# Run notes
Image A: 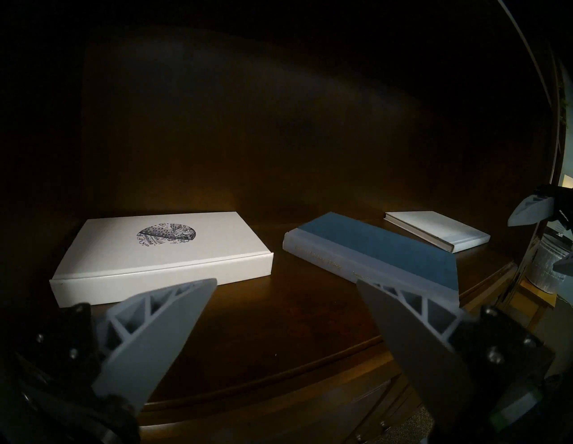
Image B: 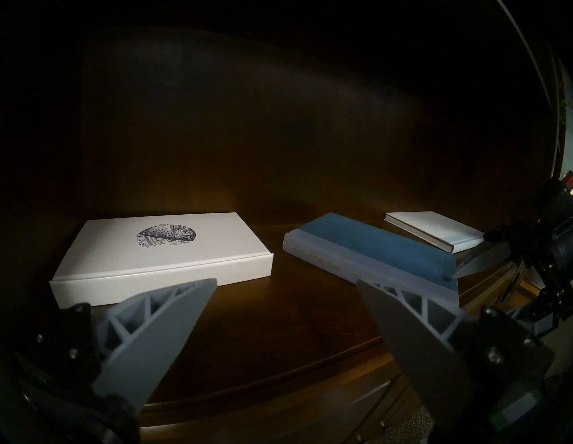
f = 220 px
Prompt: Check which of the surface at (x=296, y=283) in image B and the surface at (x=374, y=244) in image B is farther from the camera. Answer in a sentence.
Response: Of the surface at (x=296, y=283) in image B and the surface at (x=374, y=244) in image B, the more remote from the camera is the surface at (x=374, y=244) in image B.

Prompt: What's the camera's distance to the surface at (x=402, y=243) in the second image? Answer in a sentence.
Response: The depth of the surface at (x=402, y=243) in the second image is 355mm.

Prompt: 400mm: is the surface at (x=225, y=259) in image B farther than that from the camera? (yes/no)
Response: no

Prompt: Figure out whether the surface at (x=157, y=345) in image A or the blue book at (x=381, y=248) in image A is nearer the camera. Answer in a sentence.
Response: Of the blue book at (x=381, y=248) in image A and the surface at (x=157, y=345) in image A, the lower depth value goes to the surface at (x=157, y=345) in image A.

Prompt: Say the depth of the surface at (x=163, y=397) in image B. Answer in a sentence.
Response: The camera depth at the surface at (x=163, y=397) in image B is 127mm.

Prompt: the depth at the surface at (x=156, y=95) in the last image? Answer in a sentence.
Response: From the lens, the surface at (x=156, y=95) in the last image is about 274mm away.

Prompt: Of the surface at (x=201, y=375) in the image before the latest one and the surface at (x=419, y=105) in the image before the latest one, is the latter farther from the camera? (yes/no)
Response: yes

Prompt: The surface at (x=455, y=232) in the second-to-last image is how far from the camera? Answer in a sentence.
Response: Along the camera's viewing axis, the surface at (x=455, y=232) in the second-to-last image is 485mm out.

